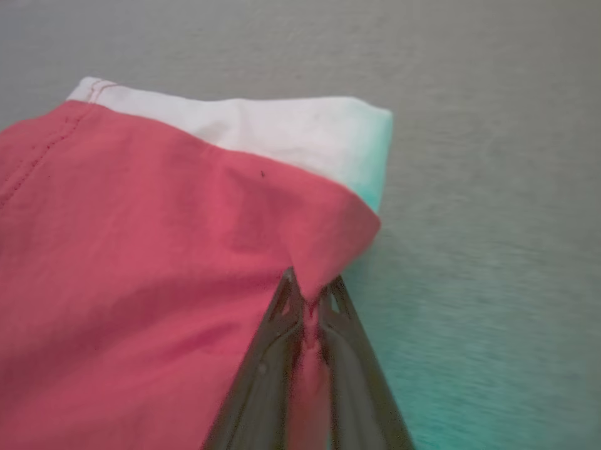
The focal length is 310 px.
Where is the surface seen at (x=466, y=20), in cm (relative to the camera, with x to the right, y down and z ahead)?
(8.8, -10.9, 16.6)

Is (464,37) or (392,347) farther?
(464,37)

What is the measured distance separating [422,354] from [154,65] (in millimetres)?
218

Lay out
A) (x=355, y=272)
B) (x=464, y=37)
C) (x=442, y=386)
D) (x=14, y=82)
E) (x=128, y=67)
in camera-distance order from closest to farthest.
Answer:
(x=442, y=386), (x=355, y=272), (x=464, y=37), (x=128, y=67), (x=14, y=82)

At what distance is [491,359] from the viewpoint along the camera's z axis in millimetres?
95

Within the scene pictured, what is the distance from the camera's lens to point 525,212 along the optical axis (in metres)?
0.113

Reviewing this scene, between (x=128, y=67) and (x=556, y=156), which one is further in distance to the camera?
(x=128, y=67)

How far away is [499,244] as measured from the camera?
0.110 m

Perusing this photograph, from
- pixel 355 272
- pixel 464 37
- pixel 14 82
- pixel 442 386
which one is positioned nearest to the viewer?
pixel 442 386

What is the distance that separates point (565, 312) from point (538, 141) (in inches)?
2.75

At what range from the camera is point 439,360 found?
98 mm

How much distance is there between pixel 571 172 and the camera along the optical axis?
0.382 ft

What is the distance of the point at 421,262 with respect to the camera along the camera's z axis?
0.368 feet

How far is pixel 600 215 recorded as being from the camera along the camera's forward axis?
108mm

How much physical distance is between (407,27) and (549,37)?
69 millimetres

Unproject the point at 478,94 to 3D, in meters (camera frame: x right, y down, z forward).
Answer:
(0.080, -0.059, 0.141)

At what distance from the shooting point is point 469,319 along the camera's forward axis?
101mm

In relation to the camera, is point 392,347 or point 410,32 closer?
point 392,347

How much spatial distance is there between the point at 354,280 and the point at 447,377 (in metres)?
0.044

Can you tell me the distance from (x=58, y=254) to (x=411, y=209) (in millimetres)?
142

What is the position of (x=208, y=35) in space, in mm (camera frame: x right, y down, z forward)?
(-58, -120, 203)

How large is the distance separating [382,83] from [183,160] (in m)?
0.100

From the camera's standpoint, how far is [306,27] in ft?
0.613
